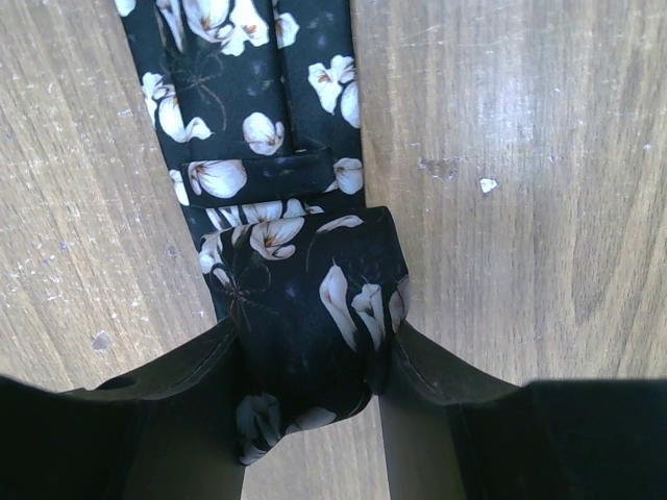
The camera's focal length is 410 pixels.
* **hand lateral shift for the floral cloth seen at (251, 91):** left by 17 millimetres
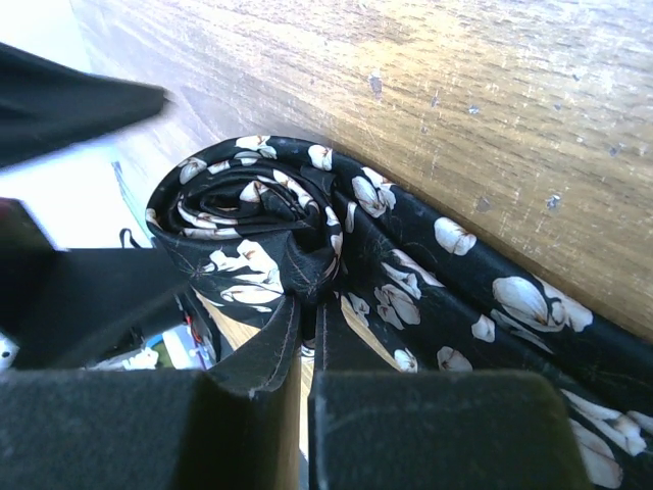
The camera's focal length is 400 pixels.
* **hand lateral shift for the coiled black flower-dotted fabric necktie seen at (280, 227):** left by 10 millimetres
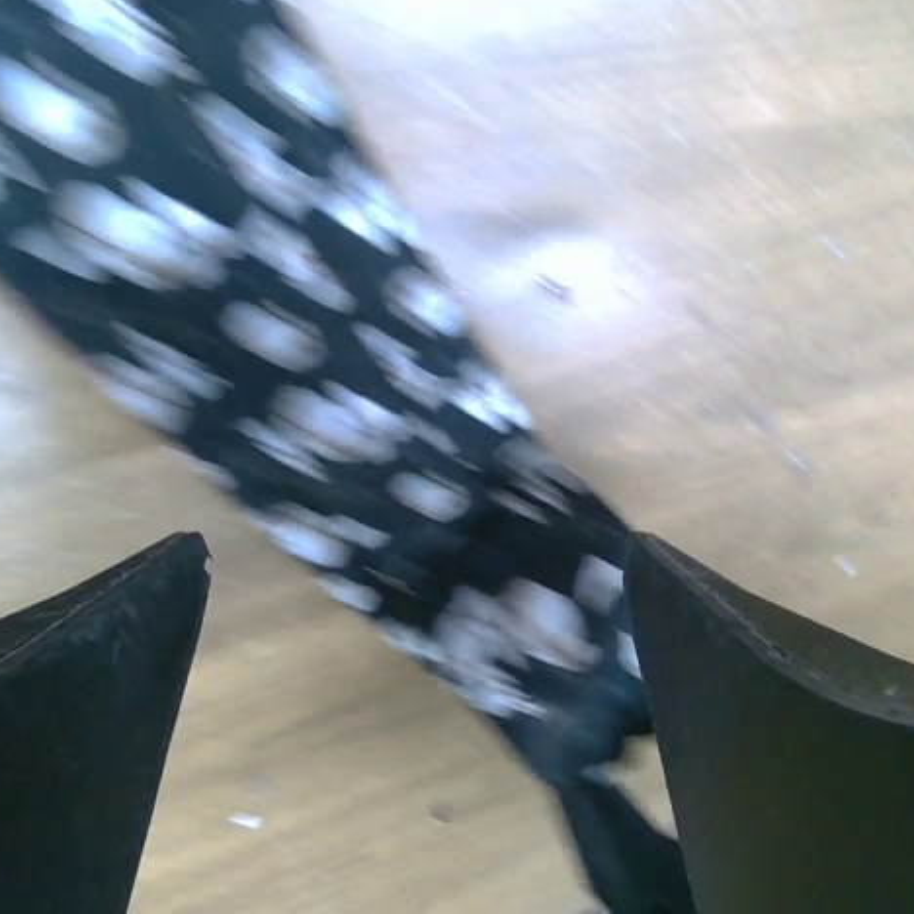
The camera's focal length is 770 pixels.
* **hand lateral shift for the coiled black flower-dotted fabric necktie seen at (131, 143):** left by 53 millimetres
